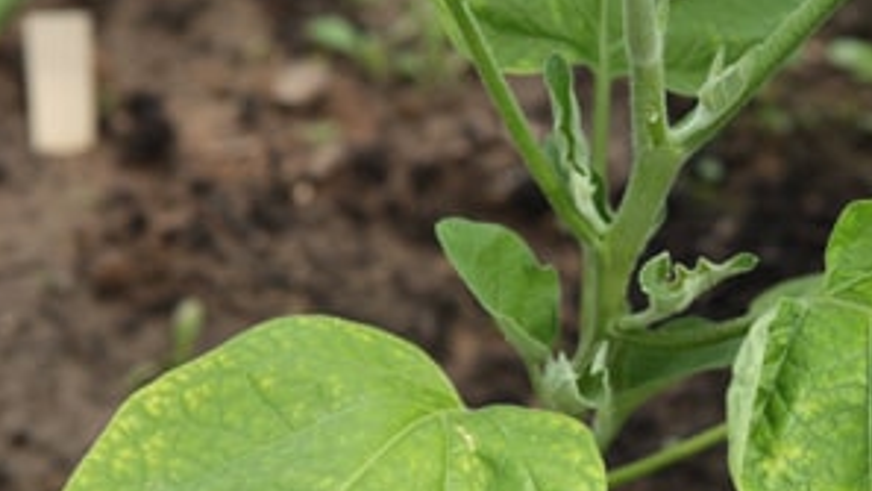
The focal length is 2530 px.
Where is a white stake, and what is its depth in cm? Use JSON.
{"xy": [60, 80], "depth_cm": 87.5}
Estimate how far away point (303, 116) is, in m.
0.909
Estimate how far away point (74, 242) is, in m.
0.847
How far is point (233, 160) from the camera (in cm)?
88.3
